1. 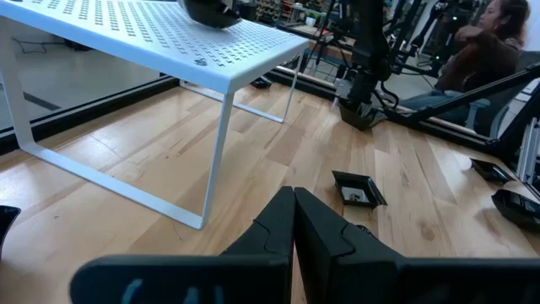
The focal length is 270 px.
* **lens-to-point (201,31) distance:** 29.2 cm.
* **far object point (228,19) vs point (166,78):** Point (166,78).
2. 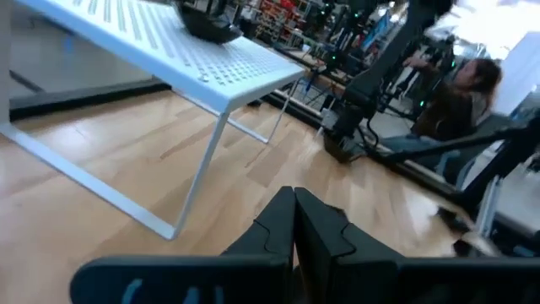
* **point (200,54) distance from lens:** 25.7 cm.
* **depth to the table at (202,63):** 23.3 cm.
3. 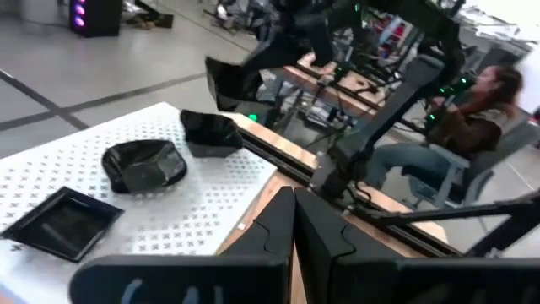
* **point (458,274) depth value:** 3.6 cm.
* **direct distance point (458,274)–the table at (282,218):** 4.6 cm.
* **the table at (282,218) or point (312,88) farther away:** Point (312,88).
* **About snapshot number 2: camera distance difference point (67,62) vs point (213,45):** 192.7 cm.
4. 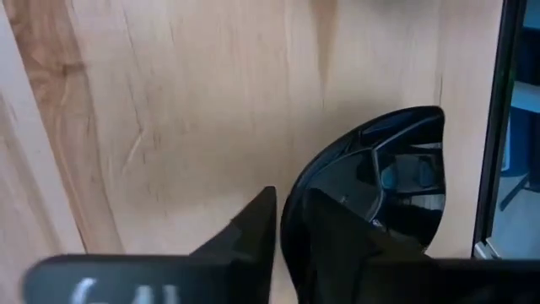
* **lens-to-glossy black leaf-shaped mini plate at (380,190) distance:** 10.6 cm.
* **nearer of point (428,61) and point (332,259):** Point (332,259).
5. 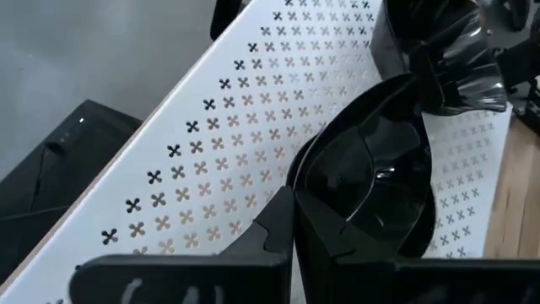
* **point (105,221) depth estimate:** 9.6 cm.
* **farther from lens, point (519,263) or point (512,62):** Point (512,62).
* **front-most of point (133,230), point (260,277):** Point (260,277).
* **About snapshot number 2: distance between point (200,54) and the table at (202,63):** 3.1 cm.
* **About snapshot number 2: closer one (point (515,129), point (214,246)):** Point (214,246).
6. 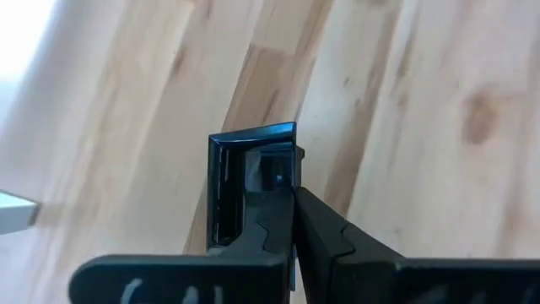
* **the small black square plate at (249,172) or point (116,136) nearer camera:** The small black square plate at (249,172).
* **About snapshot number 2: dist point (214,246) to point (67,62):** 270.0 cm.
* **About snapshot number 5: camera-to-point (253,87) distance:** 12.6 cm.
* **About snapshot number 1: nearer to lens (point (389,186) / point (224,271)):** Point (224,271).
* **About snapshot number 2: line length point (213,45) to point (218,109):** 15.8 cm.
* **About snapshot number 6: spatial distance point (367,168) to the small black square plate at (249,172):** 7.8 cm.
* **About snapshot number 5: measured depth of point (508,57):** 45.0 cm.
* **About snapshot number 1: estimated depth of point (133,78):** 259.6 cm.
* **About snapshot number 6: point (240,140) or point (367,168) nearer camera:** Point (240,140).
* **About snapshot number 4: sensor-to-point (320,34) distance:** 11.5 cm.
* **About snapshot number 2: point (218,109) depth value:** 19.3 cm.
